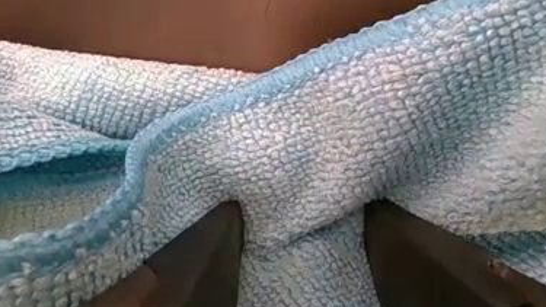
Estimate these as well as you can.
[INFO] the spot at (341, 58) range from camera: 9.7 cm.
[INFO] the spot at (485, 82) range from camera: 9.7 cm.
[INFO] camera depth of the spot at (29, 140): 9.7 cm.
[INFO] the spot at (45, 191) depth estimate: 10.1 cm.
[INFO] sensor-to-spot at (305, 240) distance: 11.1 cm.
